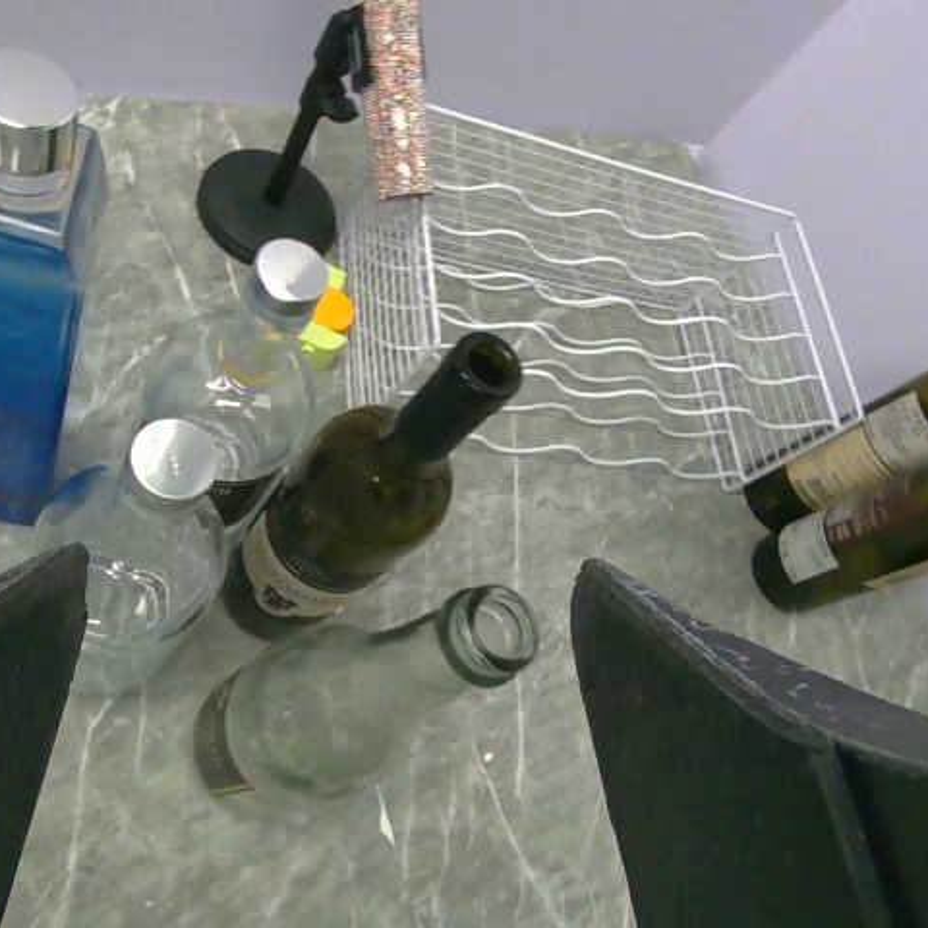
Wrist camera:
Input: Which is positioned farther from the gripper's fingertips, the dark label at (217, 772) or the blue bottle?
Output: The dark label
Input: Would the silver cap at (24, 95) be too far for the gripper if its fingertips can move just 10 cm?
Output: Yes
